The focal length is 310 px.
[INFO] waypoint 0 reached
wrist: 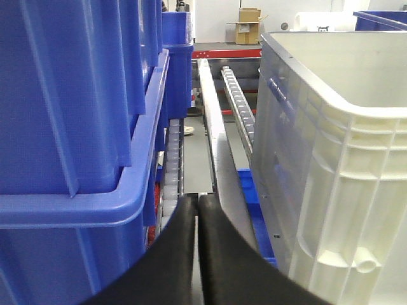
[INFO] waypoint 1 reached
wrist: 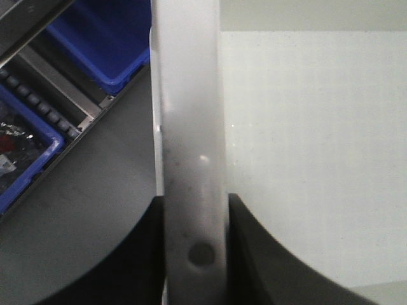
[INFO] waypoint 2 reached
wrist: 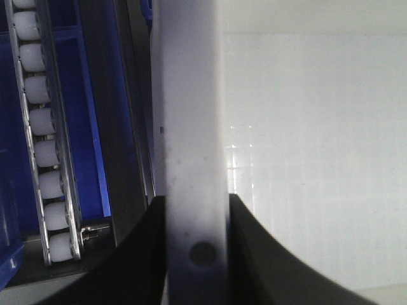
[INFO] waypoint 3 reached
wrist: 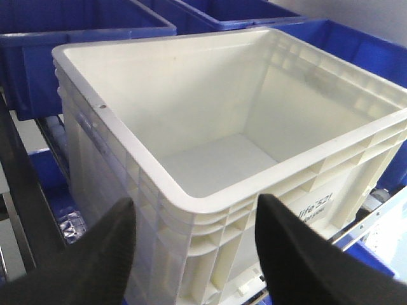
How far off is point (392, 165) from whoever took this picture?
574mm

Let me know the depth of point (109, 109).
271mm

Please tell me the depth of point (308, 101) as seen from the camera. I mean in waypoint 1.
302mm

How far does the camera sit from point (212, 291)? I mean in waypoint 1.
83mm

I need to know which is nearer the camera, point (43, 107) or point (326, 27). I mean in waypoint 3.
point (43, 107)

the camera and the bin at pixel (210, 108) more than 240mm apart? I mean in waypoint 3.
yes

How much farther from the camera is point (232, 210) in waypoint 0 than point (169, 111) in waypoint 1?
333mm

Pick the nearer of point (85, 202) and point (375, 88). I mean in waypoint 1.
point (375, 88)

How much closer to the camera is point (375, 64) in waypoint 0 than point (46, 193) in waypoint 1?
563mm

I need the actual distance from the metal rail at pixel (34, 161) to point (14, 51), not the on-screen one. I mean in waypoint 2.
122mm

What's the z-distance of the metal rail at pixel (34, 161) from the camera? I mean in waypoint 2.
343mm

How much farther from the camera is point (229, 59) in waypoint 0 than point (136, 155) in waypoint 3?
869mm

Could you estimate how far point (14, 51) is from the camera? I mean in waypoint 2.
341mm

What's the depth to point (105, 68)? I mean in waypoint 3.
397mm

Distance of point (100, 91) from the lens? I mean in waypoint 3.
405mm

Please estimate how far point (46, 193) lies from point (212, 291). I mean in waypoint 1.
1069mm

